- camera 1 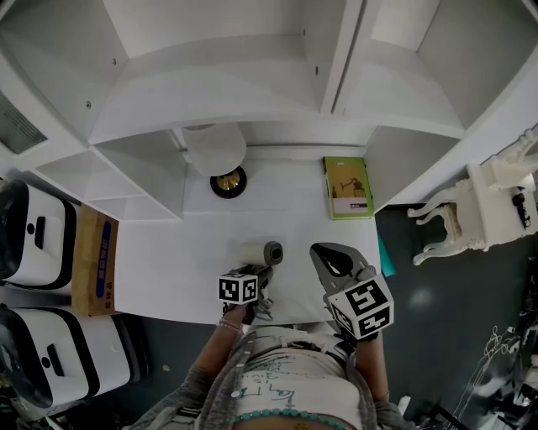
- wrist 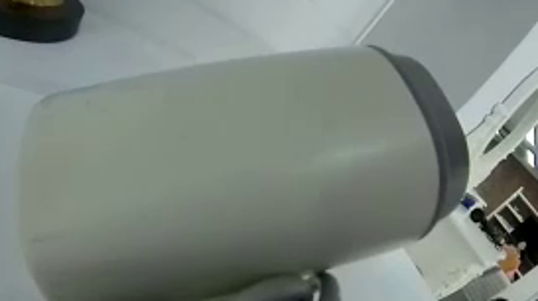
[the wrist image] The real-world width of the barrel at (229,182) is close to 6 cm.
